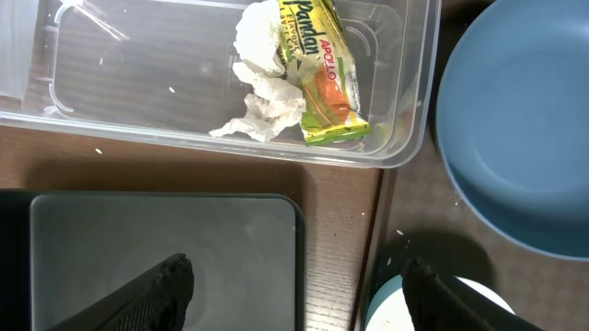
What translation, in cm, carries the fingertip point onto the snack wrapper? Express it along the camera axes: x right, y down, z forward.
(1.5, -12.6, 14.4)
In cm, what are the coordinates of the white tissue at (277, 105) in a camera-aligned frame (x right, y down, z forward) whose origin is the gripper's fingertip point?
(-1.4, -8.0, 13.2)
